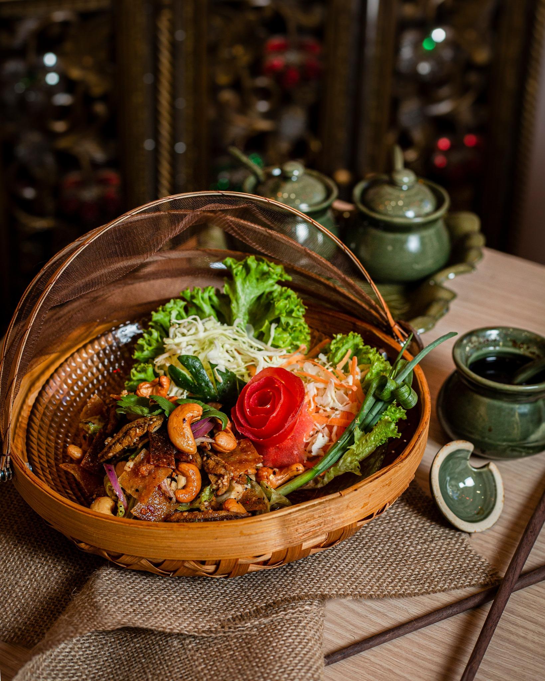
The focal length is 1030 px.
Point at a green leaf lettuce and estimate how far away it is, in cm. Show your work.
Pixel: (364, 445)
Endpoints: (311, 485), (404, 409)
Apparent span = √((404 − 311)² + (485 − 409)²) = 120 px
True span ≈ 7.8 cm
Depth = focal length × true span / apparent span = 1030 × 7.8 / 120 = 67.0 cm
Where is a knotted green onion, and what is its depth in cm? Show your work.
Pixel: (370, 410)
Endpoints: (286, 495), (451, 331)
Apparent span = √((451 − 286)² + (495 − 331)²) = 233 px
True span ≈ 15.3 cm
Depth = focal length × true span / apparent span = 1030 × 15.3 / 233 = 67.6 cm
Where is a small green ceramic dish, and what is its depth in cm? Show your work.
Pixel: (466, 488)
Endpoints: (443, 447), (487, 528)
Apparent span = √((487 − 443)² + (528 − 447)²) = 92 px
True span ≈ 6.3 cm
Depth = focal length × true span / apparent span = 1030 × 6.3 / 92 = 70.5 cm
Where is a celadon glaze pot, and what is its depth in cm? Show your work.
Pixel: (400, 224)
Endpoints: (394, 147), (404, 282)
Apparent span = √((404 − 394)² + (282 − 147)²) = 135 px
True span ≈ 11.6 cm
Depth = focal length × true span / apparent span = 1030 × 11.6 / 135 = 88.5 cm
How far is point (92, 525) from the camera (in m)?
0.61
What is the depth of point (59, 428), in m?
0.73
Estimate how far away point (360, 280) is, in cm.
76.8
